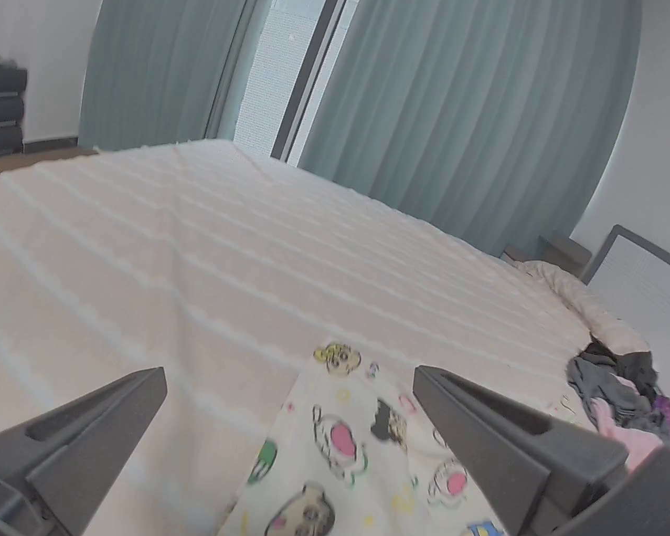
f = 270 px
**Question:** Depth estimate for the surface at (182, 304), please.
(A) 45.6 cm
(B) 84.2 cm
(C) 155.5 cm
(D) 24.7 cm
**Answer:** D

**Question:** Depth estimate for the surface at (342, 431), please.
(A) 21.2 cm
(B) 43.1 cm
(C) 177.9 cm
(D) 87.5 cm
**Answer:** A

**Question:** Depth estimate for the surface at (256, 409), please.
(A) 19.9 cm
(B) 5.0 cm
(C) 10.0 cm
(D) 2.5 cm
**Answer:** A

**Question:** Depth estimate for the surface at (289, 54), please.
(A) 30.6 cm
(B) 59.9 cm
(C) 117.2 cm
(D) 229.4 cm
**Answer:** C

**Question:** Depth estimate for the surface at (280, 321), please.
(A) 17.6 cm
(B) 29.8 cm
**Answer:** B

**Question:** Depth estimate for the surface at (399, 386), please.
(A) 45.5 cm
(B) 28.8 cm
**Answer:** B

